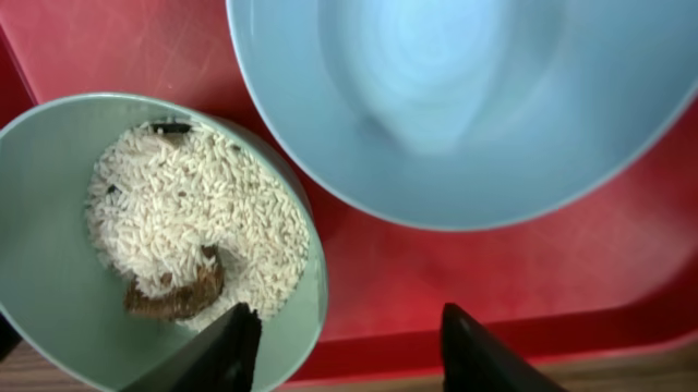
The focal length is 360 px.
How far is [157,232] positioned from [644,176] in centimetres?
19.9

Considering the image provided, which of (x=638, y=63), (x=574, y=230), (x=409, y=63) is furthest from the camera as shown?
(x=574, y=230)

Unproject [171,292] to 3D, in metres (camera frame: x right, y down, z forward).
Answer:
(-0.074, 0.039, 0.145)

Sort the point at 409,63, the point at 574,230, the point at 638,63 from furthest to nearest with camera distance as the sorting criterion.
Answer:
the point at 574,230 → the point at 409,63 → the point at 638,63

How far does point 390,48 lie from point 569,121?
2.55 inches

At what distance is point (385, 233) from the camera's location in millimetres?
157

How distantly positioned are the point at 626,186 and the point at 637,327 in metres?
0.065

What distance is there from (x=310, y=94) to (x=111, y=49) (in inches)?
3.44

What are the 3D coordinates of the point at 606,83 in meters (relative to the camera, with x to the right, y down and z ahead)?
(0.075, -0.033, 0.102)

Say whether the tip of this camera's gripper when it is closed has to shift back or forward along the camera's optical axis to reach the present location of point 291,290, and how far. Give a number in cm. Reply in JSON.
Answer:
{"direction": "forward", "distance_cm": 5.6}

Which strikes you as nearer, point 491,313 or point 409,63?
point 409,63

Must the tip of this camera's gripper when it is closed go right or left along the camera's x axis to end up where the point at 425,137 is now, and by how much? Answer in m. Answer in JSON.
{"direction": "right", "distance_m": 0.029}

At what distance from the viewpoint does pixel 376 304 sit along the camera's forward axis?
17.0 centimetres

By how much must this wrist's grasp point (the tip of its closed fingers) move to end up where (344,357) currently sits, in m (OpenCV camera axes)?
(-0.002, 0.045, 0.078)

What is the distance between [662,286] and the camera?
0.520 feet

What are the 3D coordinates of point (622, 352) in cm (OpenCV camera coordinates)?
(11.7, 6.7, 15.0)

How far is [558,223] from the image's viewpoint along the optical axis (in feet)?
0.498

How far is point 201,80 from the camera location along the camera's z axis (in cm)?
13.9

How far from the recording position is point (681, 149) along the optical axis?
13.8cm

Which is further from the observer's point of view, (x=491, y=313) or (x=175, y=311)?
(x=491, y=313)

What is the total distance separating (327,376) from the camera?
16.9 centimetres

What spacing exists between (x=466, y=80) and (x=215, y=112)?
99 millimetres

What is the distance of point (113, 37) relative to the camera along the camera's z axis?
13.5 centimetres

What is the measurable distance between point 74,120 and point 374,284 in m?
0.131

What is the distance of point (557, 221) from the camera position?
0.497 ft

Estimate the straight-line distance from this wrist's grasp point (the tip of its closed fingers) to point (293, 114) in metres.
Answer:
0.060

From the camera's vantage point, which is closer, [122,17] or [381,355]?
[122,17]
